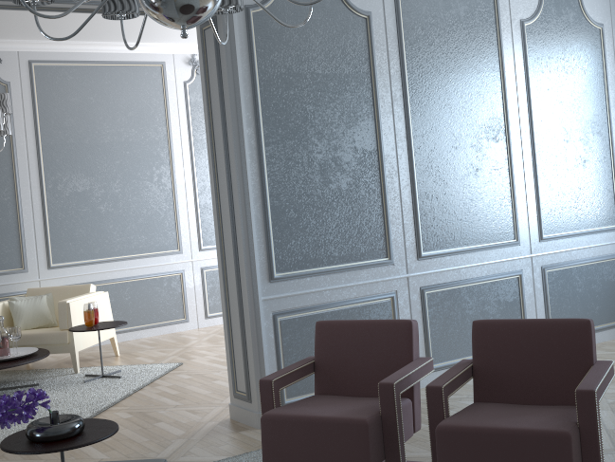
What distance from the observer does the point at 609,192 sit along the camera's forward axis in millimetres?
5860

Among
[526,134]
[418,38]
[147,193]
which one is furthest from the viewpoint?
[147,193]

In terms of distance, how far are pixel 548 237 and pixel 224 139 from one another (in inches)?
93.0

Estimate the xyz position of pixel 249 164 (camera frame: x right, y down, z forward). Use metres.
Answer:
(-0.30, -0.34, 4.32)

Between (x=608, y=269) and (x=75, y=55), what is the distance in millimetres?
4868

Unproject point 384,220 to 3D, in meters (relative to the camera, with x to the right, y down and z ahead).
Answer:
(0.44, -0.06, 4.79)

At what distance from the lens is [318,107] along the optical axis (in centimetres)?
456

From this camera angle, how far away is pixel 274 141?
4.41 meters

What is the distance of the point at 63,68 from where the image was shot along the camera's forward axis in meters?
7.46

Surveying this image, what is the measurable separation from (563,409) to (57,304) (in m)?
4.89

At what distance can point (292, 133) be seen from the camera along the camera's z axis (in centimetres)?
447

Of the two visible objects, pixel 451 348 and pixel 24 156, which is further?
pixel 24 156

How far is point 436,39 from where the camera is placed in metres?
5.03

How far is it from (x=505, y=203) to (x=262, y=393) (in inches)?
102

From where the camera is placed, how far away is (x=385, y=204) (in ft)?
15.7

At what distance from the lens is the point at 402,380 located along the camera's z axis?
10.3 ft

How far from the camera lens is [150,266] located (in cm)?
787

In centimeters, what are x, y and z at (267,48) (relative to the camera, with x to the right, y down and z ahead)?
(-21, -96, 439)

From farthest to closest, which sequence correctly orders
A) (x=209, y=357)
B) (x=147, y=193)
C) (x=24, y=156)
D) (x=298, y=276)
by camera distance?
1. (x=147, y=193)
2. (x=24, y=156)
3. (x=209, y=357)
4. (x=298, y=276)

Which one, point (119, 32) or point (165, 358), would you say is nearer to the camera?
point (165, 358)

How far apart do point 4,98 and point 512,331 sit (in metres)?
3.97

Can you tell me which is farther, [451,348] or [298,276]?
[451,348]

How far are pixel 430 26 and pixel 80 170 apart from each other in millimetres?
3822
